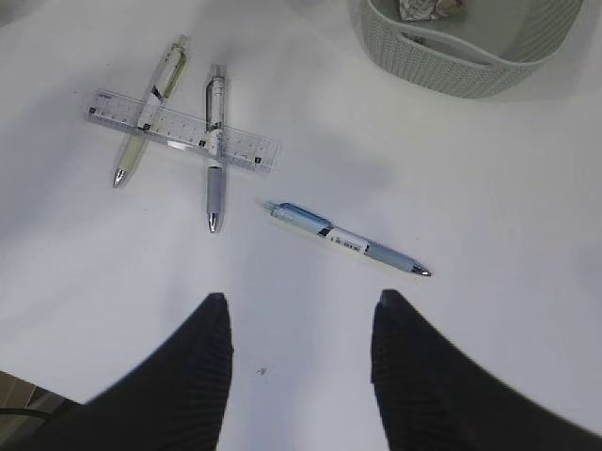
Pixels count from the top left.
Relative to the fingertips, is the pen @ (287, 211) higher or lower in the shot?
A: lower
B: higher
B
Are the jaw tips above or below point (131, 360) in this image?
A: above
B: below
A
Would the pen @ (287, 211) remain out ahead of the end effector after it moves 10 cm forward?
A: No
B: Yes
B
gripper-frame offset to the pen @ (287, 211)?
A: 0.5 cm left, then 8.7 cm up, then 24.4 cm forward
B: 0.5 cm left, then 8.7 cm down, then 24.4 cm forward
B
